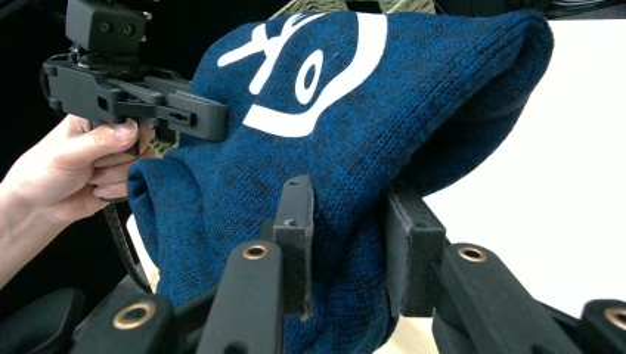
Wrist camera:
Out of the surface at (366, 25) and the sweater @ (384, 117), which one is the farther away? surface at (366, 25)
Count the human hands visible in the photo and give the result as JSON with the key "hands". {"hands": 1}
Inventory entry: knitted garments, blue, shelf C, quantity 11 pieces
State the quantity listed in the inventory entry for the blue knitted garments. The listed quantity is 11 pieces.
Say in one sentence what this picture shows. Two black gripper devices, one of them held by a visible hand, are handling a blue knitted piece of fabric with white markings.
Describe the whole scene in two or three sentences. A dark blue knitted item with white lettering or markings is held up in the middle of the view, with the black jaws of a gripper in the foreground. At the left, a person's hand holds another black gripper device against the fabric. The background is dark on the left and bright white on the right.
